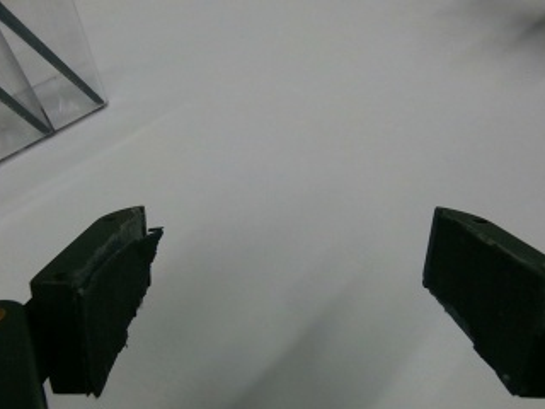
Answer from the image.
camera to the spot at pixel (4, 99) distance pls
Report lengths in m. Estimated at 0.20 metres.
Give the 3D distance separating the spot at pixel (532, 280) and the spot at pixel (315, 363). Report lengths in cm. They're about 11 centimetres apart.
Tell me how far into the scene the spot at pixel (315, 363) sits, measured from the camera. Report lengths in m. Looks like 0.16 metres.
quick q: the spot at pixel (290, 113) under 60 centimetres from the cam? Yes
